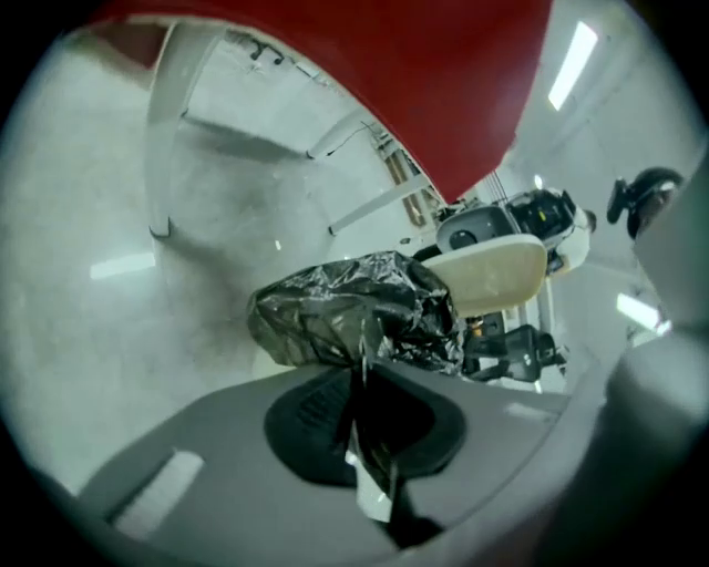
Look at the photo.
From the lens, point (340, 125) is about 72 centimetres away.
